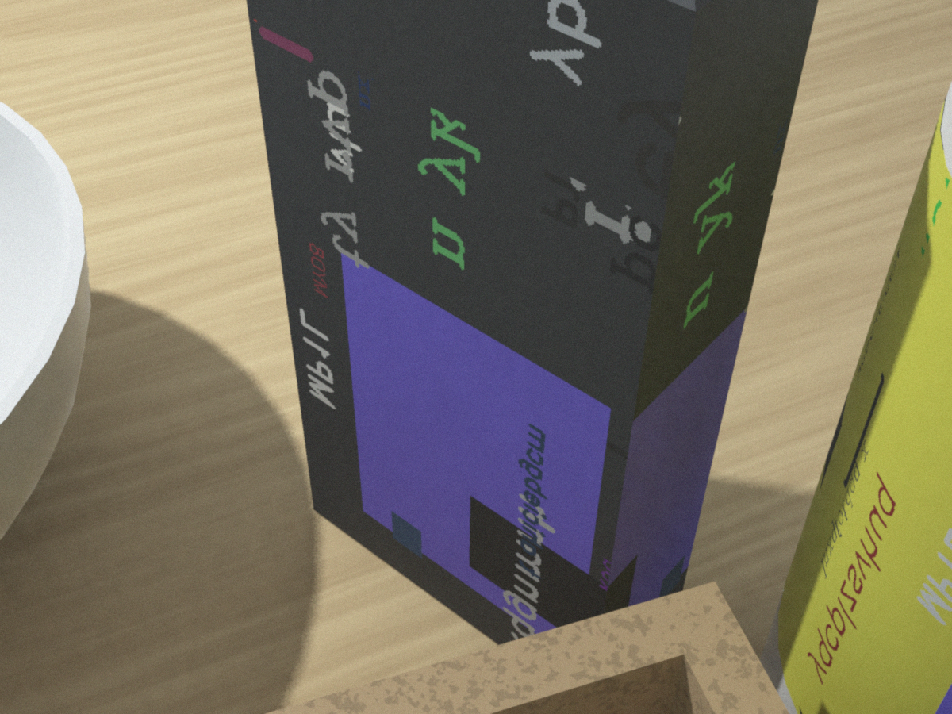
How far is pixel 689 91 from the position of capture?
162 millimetres

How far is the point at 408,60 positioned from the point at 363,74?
0.039 ft

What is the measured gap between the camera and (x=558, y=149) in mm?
182

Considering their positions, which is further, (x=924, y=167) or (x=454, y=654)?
(x=454, y=654)

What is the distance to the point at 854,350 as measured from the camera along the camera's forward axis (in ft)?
1.16

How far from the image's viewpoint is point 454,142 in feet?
0.64

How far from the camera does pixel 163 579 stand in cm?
29.8

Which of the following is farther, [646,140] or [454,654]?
[454,654]

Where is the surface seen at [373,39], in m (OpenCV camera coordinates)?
(-0.016, -0.050, 0.195)

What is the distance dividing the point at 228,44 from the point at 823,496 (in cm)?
32.2

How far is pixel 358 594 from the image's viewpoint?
0.30m

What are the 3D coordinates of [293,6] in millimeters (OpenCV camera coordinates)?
(-30, -57, 204)

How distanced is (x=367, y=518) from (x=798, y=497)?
4.33 inches

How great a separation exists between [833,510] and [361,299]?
0.313 feet

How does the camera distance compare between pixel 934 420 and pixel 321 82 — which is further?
pixel 321 82

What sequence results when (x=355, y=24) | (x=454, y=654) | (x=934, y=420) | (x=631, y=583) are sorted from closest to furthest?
(x=934, y=420) → (x=355, y=24) → (x=631, y=583) → (x=454, y=654)

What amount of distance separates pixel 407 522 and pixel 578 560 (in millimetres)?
53

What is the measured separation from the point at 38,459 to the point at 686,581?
5.91 inches

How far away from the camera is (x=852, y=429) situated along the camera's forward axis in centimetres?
19.6

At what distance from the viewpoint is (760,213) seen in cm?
20.7

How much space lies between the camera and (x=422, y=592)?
0.972 feet

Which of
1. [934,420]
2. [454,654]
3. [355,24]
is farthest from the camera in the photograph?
[454,654]

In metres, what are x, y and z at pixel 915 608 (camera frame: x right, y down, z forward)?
(0.065, 0.037, 0.185)
